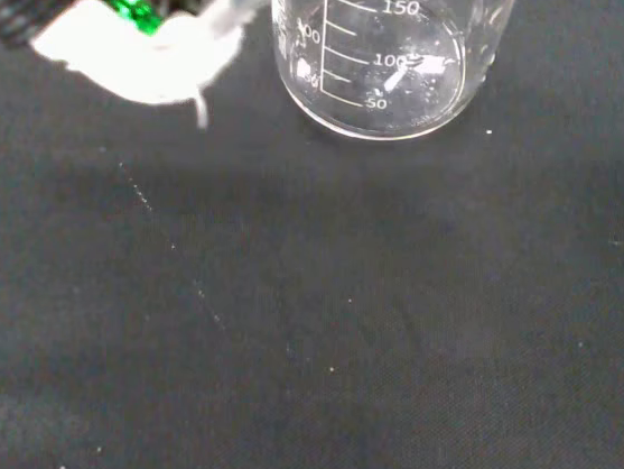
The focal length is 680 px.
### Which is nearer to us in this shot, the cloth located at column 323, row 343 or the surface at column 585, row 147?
The cloth located at column 323, row 343

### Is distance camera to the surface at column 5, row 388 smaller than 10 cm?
No

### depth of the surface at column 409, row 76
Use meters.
0.175 m

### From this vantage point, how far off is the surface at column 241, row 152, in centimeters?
19.6 cm

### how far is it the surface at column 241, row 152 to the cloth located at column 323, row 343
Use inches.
2.4 in

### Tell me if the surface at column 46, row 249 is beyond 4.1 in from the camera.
Yes

